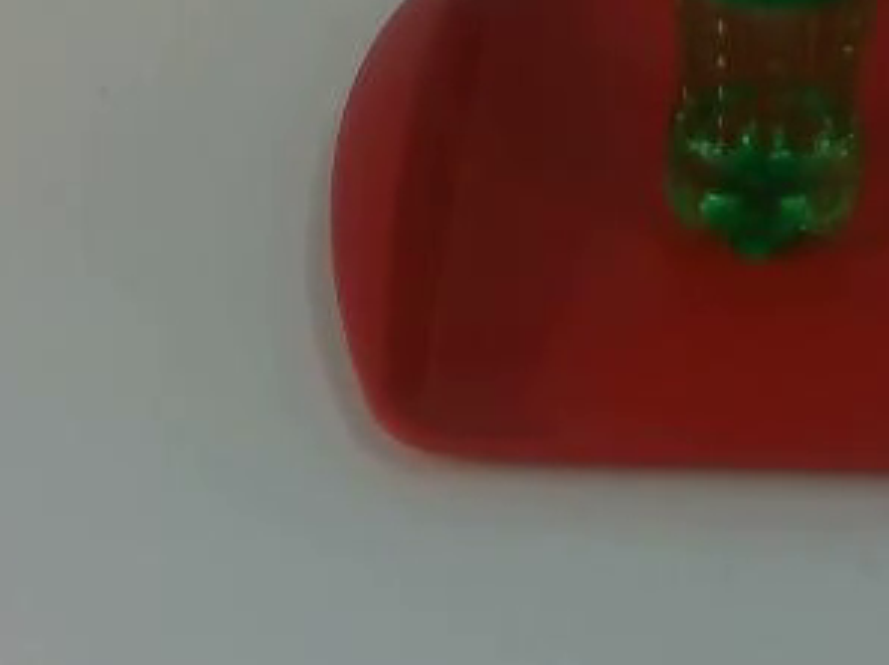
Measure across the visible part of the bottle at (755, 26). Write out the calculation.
True size ≈ 5.3 cm
Endpoints: (681, 24), (866, 29)
Apparent size = √((866 − 681)² + (29 − 24)²) = 185 px
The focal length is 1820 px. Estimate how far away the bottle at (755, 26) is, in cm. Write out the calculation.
Distance = focal length × true size / apparent size = 1820 × 5.3 / 185 = 52.1 cm
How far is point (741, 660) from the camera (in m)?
0.48
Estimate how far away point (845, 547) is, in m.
0.51
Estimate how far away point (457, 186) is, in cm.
60.4
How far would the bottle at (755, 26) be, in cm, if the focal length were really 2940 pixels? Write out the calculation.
Distance = focal length × true size / apparent size = 2940 × 5.3 / 185 = 84.2 cm
